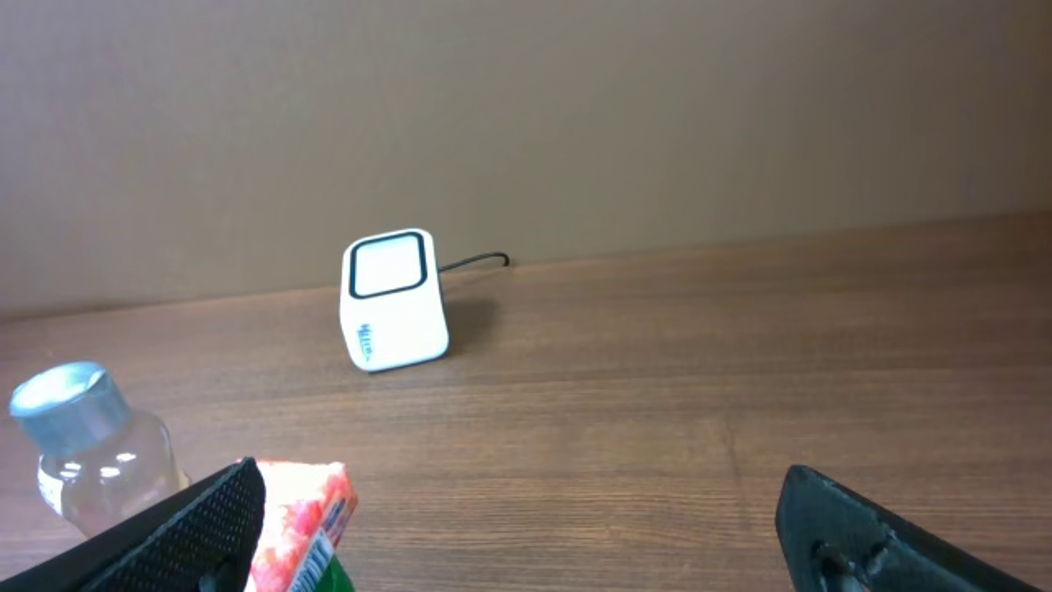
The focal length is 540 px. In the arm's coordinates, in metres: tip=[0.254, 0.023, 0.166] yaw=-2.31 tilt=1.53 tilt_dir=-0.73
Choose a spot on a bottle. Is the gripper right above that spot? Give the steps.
Bottle: pixel (91, 444)
Going straight down, the gripper lands: below the picture
Offset right in the picture ≈ -0.174 m
Offset up in the picture ≈ 0.086 m
Picture right, in the arm's axes = (cos(yaw), sin(yaw)) = (cos(-2.31), sin(-2.31)) = (-0.674, -0.739)
Picture up, in the arm's axes = (-sin(yaw), cos(yaw)) = (0.739, -0.674)
Move = offset right * picture right + offset up * picture up = -0.174 * (-0.674, -0.739) + 0.086 * (0.739, -0.674) = (0.181, 0.071) m
New position = tip + move = (0.254, 0.023) + (0.181, 0.071) = (0.435, 0.094) m
Distance to move = sqrt(0.181^2 + 0.071^2) = 0.194 m
Lined up (within 0.02 m)? 0.194 >= 0.02, so no
